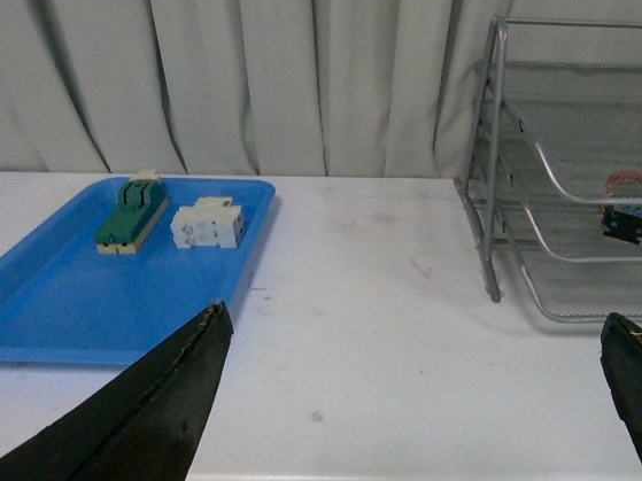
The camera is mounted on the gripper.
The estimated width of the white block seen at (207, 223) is 9 centimetres.
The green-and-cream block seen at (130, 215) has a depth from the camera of 58 centimetres.
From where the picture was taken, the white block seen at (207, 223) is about 56 centimetres away.
